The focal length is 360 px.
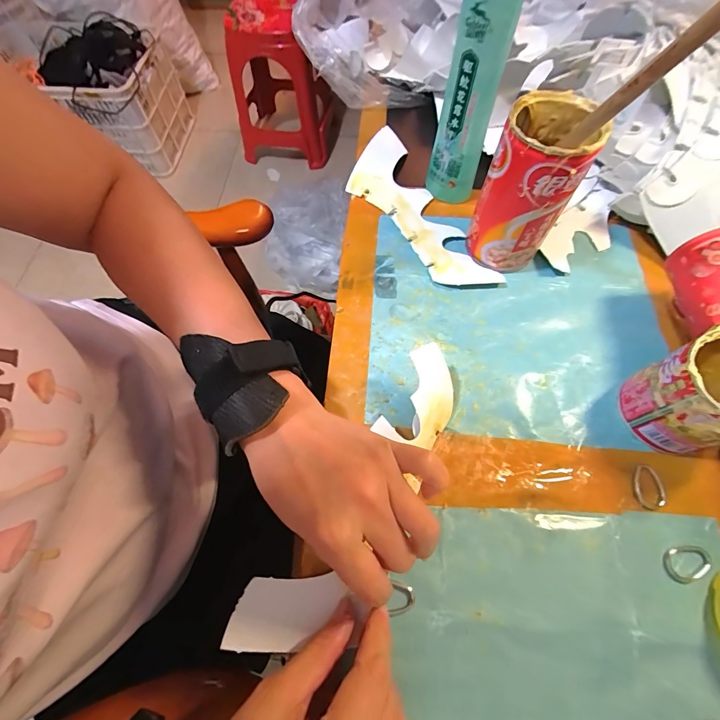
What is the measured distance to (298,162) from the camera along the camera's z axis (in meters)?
1.443

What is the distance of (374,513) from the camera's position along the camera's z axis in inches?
7.26

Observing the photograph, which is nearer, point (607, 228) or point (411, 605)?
point (411, 605)

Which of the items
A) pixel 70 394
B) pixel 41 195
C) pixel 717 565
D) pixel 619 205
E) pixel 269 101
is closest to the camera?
pixel 70 394

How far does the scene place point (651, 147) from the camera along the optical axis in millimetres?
297

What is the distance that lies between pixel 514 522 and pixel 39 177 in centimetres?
35.6

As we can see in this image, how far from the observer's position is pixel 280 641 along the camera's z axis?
21.8 centimetres

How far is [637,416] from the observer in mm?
256

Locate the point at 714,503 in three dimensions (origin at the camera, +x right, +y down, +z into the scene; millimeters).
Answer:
(240, 97, 245)

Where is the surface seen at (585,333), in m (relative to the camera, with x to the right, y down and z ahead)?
(0.188, -0.022, 0.302)

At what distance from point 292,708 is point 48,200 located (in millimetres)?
303

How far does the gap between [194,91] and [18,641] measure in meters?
1.856

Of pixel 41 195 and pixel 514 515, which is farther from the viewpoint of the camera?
pixel 514 515

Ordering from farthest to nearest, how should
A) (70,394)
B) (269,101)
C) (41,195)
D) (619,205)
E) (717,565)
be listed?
(269,101)
(619,205)
(717,565)
(41,195)
(70,394)

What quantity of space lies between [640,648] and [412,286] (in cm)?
29.1

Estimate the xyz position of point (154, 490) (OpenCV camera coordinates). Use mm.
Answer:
(-158, 100, 277)

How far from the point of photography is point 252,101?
140.6 cm

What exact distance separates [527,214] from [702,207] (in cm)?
14.8

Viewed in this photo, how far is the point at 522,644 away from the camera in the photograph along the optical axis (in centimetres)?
21.7

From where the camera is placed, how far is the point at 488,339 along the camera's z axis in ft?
1.000

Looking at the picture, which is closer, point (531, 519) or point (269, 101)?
point (531, 519)

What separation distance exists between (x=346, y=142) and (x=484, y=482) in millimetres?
1519

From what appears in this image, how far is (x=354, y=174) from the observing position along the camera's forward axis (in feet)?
1.271
